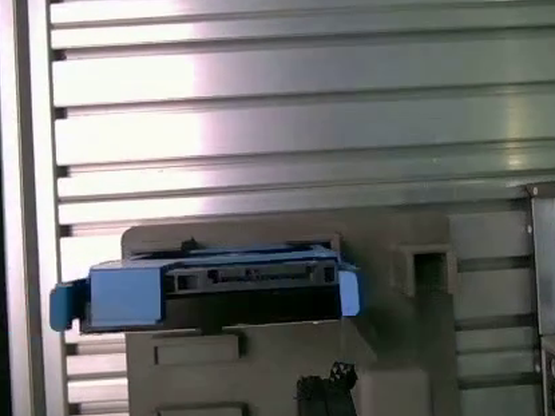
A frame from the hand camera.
(1) Which sits closer to the camera, the disk at (214, 285) or the spot at pixel (337, 151), in this frame?
Solution: disk at (214, 285)
(2) So how far away from us is the spot at pixel (74, 11) in this picture in cm? Just the number.
Solution: 36.0
(3) In this photo, does the spot at pixel (528, 324) lie less than 20cm from the point the shot was taken from?
Solution: No
(4) Could you estimate how far the spot at pixel (245, 62) is from the camera in cm? Just the number.
Solution: 35.8
(5) So how far away from us is the spot at pixel (347, 319) in this picture in cm? Just the number.
Solution: 34.7
(6) How far off is the spot at pixel (186, 137) from whoever took this picture in cm? Just the number.
Solution: 35.8
(7) Distance of the spot at pixel (60, 195) from the lens in cm? Just the number.
Solution: 35.9
